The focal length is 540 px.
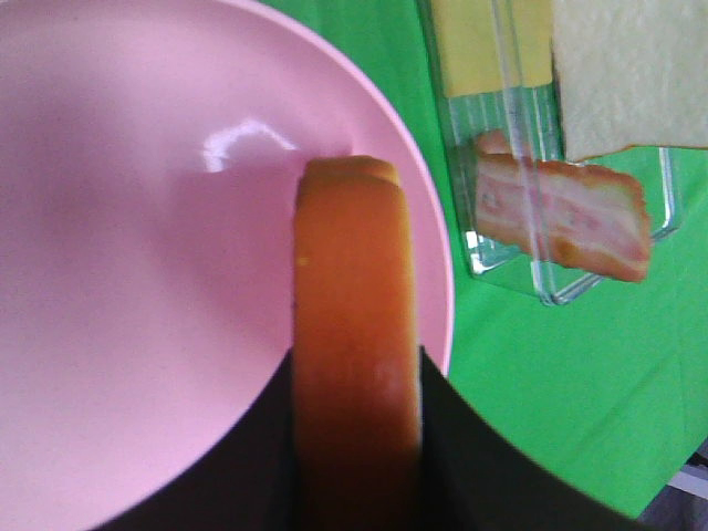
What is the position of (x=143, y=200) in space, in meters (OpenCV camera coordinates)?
(-0.066, -0.013, 0.173)

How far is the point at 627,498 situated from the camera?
39.7cm

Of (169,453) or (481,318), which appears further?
(481,318)

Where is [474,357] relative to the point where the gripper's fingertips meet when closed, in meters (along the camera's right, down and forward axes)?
(0.064, 0.029, 0.164)

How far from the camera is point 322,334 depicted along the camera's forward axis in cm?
7.7

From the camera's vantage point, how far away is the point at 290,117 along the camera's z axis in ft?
0.650

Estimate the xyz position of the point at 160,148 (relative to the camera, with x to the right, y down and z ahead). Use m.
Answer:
(-0.061, -0.030, 0.175)

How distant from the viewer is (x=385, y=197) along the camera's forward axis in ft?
0.272

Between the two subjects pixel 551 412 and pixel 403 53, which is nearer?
pixel 403 53

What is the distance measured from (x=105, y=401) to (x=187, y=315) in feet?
0.114

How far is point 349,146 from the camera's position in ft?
0.685

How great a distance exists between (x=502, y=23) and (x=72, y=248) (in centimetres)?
18.2

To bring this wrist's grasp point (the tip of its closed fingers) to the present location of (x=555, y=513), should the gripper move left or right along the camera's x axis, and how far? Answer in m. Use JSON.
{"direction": "right", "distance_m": 0.023}

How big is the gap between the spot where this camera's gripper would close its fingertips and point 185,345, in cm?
8.4

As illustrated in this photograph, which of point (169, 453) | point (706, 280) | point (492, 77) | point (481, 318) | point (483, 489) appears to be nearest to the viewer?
point (483, 489)

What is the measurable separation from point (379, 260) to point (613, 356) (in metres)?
0.350

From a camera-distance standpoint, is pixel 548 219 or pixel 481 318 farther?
pixel 481 318

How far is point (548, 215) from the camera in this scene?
229 mm

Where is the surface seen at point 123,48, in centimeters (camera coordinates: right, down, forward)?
(-6.7, -5.6, 16.1)

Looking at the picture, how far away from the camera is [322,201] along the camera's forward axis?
8.1cm

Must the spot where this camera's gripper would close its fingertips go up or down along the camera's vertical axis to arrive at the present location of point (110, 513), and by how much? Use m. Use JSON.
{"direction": "down", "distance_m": 0.052}

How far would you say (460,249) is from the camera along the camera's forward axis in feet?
0.911

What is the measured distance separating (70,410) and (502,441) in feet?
0.442

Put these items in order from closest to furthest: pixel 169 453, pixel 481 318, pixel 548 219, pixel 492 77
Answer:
1. pixel 169 453
2. pixel 548 219
3. pixel 492 77
4. pixel 481 318

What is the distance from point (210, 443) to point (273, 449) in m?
0.126

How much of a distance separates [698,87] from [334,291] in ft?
0.852

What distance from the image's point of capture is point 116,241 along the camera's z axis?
0.169 meters
